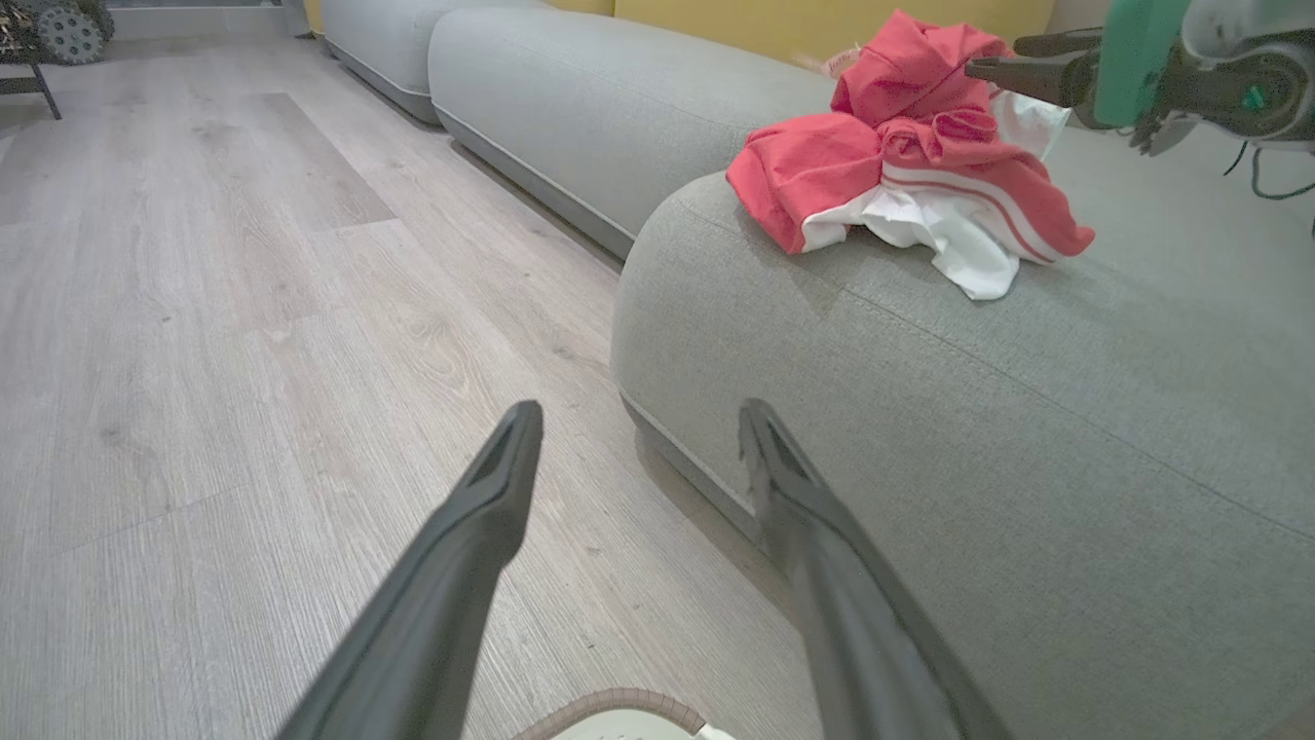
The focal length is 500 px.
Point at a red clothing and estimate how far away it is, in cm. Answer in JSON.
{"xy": [904, 165], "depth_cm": 35.1}
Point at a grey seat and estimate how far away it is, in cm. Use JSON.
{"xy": [926, 410], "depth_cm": 32.6}
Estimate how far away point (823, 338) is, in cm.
36.9
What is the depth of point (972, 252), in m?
0.347
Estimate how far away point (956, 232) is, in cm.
34.6
